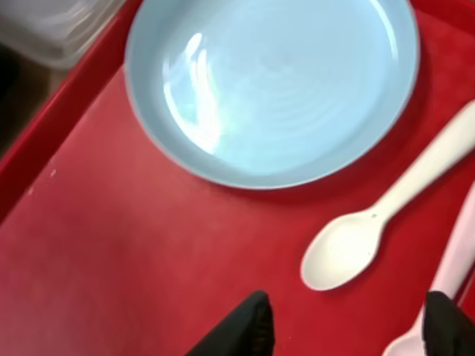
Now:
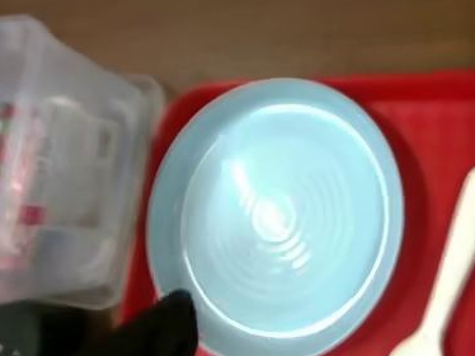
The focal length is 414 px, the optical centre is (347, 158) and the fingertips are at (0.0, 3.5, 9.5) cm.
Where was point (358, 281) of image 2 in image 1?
[328, 151]
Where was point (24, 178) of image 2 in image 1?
out of view
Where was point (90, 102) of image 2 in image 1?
out of view
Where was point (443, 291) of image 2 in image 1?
[404, 188]
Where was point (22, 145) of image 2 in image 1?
out of view
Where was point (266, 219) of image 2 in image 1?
[266, 64]
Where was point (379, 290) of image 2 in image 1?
[343, 164]
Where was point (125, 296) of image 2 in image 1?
[79, 66]
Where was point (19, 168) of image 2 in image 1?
out of view
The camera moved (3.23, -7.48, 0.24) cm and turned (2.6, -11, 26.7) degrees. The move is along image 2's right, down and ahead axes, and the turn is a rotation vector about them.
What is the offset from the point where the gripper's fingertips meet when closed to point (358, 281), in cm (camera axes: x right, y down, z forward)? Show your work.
In image 1: (328, 151)
Lens distortion: small
Corrected for the turn = (328, 151) rotated by (-2.6, 11, -26.7) degrees = (408, 160)
Shift in y = 160 − 281 = -121 px
Pixels from centre = 160 − 158 = 2 px
Depth = (focal length × move down − pixels from centre × move ahead) / shift = (414 × (-7.48) − 2 × 0.24) / (-121) = (-3096.72 − 0.48) / (-121) = -3097.2 / (-121) = 25.6 cm
Right of the camera = (x − centre x) × depth / focal length = (358 − 347) × 25.6 / 414 = 0.7 cm
Down from the camera = (y − centre y) × depth / focal length = (281 − 158) × 25.6 / 414 = 7.6 cm
From the fingertips = (right, down, depth) − fingertips = (0.7, 7.6, 25.6) − (0.0, 3.5, 9.5) = (0.7, 4.1, 16.1) cm
Between the fingers? no
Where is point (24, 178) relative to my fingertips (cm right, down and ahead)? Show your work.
In image 1: out of view, so can't triangulate
Depth by eye ≈ 23.7 cm
Right of the camera ≈ -18.8 cm
Down from the camera ≈ 1.1 cm
From the fingertips = (right, down, depth) − fingertips = (-18.8, 1.1, 23.7) − (0.0, 3.5, 9.5) = (-18.8, -2.4, 14.2) cm
Between the fingers? no
